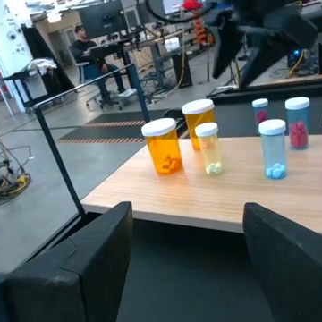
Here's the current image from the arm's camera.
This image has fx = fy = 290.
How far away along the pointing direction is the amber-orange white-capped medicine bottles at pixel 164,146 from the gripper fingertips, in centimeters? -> 26.9 centimeters.
